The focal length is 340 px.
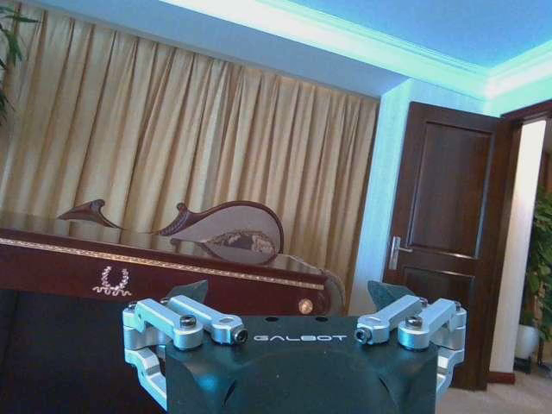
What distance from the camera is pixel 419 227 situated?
8.043 feet

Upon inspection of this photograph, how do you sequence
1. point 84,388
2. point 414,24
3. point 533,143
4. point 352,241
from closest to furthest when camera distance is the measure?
point 84,388
point 414,24
point 533,143
point 352,241

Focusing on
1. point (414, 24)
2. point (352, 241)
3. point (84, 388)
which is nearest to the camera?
point (84, 388)

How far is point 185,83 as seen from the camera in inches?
119.02

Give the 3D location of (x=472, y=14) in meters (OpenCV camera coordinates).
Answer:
(1.280, -1.249, 2.142)

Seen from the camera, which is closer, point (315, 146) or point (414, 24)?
point (414, 24)

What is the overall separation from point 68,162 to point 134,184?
0.546 metres

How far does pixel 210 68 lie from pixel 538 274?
3.402 metres

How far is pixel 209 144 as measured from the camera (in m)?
3.027

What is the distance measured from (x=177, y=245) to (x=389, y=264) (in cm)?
180.6

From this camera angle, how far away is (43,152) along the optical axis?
2.749 m

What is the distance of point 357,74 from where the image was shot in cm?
275.7

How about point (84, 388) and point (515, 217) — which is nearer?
point (84, 388)

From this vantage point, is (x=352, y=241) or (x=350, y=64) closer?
(x=350, y=64)

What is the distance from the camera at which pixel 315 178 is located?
3317 millimetres

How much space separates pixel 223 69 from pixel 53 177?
1731mm

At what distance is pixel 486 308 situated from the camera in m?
2.430

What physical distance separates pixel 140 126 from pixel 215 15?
1.156 metres

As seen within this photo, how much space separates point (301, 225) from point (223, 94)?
1.425 meters

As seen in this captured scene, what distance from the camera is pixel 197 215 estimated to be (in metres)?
2.522

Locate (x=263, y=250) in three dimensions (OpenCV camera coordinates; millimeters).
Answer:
(-60, 283, 2306)

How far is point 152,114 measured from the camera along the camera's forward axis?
2947mm

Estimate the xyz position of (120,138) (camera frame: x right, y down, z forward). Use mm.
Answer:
(-1312, -611, 2899)
